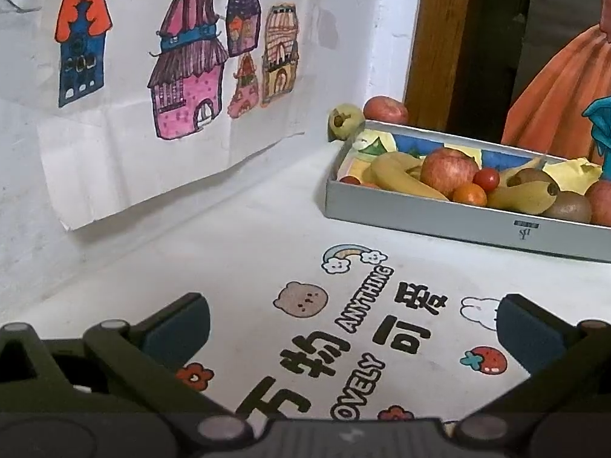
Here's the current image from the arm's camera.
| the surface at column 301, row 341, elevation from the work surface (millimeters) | 0 |
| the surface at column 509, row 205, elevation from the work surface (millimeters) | 42 |
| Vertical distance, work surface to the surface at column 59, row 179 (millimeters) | 77 |
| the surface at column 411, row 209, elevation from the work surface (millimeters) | 25 |
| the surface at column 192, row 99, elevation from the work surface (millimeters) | 104 |
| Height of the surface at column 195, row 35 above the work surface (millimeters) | 154 |
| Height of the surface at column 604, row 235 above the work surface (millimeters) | 35 |
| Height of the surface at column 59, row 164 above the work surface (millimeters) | 86 |
